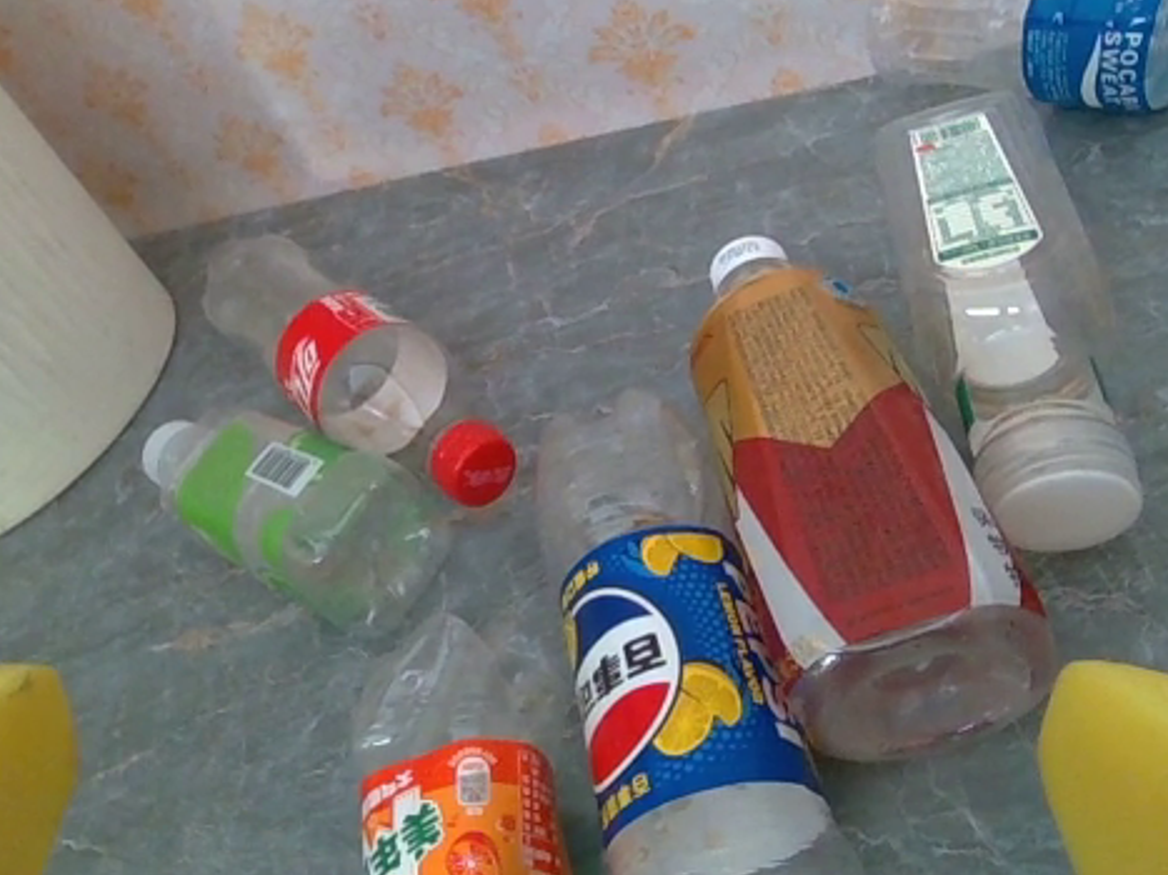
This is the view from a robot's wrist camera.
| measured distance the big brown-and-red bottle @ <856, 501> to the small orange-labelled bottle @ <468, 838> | 0.130m |
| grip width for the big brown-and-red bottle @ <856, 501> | 0.062m |
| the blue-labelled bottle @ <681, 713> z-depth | 0.239m |
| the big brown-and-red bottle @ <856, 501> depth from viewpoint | 0.252m |
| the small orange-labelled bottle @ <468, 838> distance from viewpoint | 0.243m |
